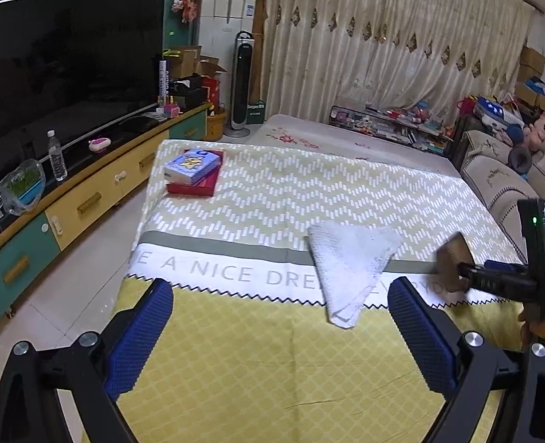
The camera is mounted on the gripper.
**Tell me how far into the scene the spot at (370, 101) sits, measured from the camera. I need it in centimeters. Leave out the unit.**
257

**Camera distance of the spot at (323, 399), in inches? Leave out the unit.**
7

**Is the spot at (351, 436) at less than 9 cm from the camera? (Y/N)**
N

